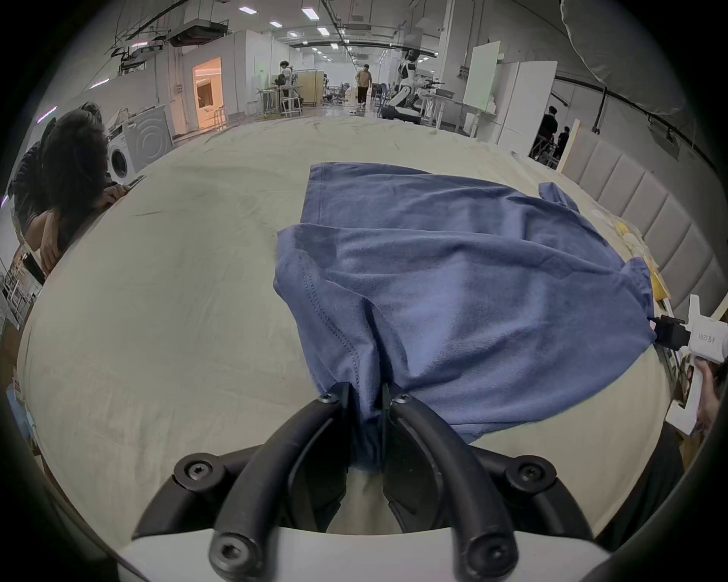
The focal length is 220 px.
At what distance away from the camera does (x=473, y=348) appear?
0.114 meters

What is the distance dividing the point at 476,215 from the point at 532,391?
0.593 feet

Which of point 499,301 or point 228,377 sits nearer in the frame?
point 228,377

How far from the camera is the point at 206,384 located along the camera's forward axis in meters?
0.094

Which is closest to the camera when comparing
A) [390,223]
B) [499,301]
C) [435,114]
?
[499,301]

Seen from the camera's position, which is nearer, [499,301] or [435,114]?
[499,301]

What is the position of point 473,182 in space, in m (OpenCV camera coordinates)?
(0.157, -0.158, 0.260)

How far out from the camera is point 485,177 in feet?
1.104

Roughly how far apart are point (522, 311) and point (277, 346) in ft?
0.550

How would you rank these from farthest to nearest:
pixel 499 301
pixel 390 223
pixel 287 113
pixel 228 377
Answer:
pixel 287 113, pixel 390 223, pixel 499 301, pixel 228 377

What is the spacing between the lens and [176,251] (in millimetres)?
155

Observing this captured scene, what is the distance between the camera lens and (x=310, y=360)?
4.29 inches

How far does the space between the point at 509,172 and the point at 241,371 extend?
650 millimetres

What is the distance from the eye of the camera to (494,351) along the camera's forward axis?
11.5 cm

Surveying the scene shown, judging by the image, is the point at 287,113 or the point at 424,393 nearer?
the point at 424,393

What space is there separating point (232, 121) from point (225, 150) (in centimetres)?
586.7

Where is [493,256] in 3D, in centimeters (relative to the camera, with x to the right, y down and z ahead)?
(10.9, -3.0, 15.9)

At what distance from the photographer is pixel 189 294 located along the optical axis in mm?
128

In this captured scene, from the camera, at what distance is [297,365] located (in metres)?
0.108

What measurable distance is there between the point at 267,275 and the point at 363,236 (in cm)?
7.7

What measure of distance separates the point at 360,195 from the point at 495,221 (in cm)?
15.3

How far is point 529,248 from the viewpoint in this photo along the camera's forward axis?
0.161m

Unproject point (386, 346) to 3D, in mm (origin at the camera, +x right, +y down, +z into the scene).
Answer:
(12, 30, 117)
